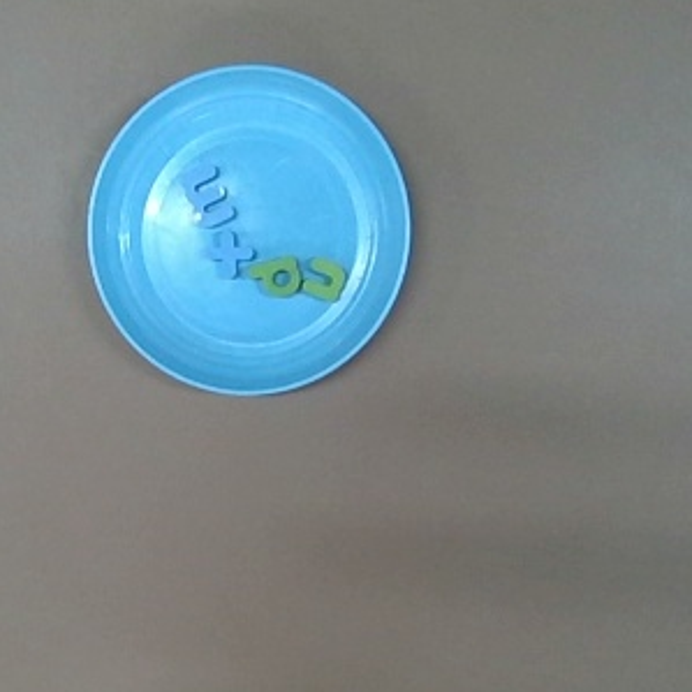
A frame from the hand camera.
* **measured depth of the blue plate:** 56.8 cm
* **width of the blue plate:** 19.8 cm
